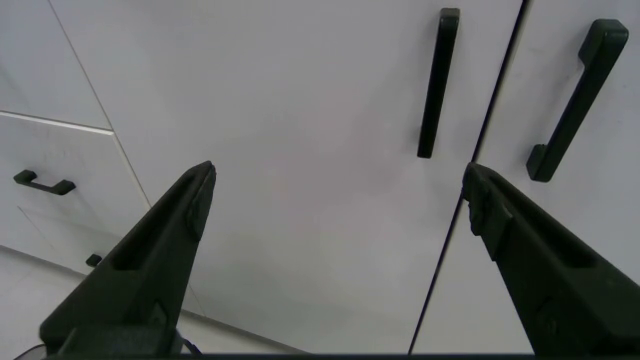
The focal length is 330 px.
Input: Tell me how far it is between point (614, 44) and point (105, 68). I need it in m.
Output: About 0.400 metres.
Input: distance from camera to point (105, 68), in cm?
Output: That's 32.0 centimetres.
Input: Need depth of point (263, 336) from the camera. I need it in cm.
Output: 62.7 centimetres from the camera.
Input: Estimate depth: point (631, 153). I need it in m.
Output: The camera is 0.216 metres from point (631, 153).
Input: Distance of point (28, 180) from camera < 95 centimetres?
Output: Yes
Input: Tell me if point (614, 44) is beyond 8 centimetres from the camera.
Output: Yes
